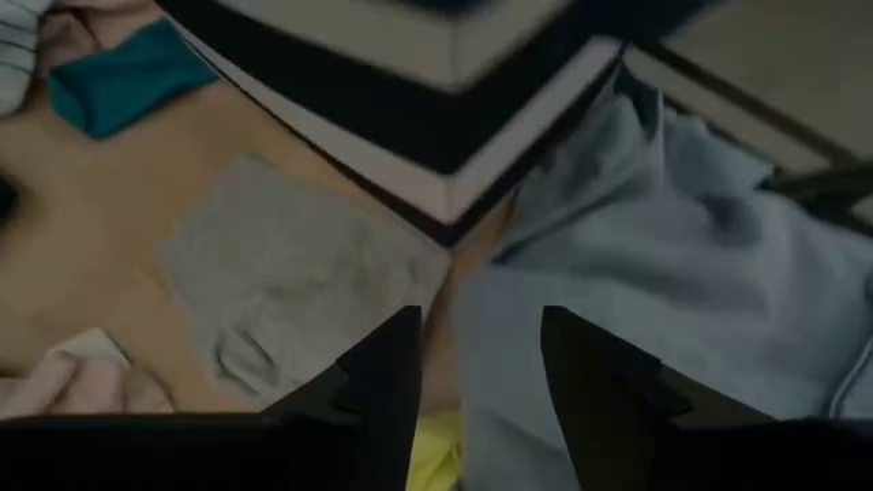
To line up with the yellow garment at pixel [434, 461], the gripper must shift left.
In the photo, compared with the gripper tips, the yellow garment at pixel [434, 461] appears lower.
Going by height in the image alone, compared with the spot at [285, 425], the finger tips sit higher.
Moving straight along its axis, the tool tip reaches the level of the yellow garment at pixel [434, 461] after 8.2 centimetres.
